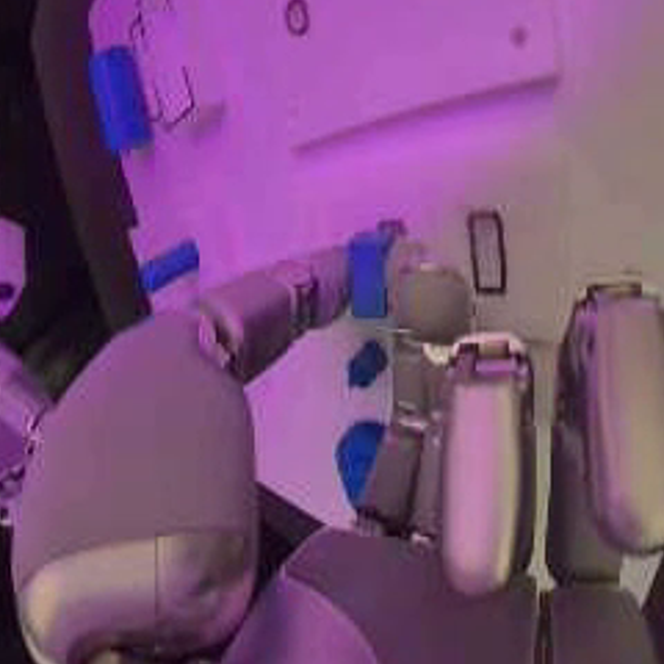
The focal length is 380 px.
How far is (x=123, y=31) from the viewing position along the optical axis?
0.741 feet

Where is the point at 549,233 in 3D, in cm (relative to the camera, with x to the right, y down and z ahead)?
(6.7, -2.4, 10.3)

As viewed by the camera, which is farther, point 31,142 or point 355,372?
point 31,142

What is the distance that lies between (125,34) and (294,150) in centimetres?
19.2

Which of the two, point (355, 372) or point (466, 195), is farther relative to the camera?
point (355, 372)

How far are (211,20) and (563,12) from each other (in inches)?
6.39

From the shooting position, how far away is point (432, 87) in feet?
0.344

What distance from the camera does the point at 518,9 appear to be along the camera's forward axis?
3.18 inches

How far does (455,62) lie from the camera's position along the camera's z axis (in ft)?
0.320

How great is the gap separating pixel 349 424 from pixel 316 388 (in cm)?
2.5

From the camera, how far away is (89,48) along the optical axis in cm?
28.9

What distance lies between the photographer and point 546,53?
0.081 metres

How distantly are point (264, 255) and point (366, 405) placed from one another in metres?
0.083

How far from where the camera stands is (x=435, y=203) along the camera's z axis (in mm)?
123

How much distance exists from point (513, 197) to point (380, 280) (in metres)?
0.049

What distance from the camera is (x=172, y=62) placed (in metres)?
0.165

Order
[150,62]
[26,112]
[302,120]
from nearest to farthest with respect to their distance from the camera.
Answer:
[302,120] < [150,62] < [26,112]

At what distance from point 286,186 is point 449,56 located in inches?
3.60

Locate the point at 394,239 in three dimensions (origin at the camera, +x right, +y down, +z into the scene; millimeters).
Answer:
(21, -26, 127)

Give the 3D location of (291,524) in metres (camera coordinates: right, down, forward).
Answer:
(-0.036, 0.139, 0.322)

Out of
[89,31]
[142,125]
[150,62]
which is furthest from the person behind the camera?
[89,31]

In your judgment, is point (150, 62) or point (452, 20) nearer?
point (452, 20)

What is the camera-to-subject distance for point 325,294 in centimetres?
12.2
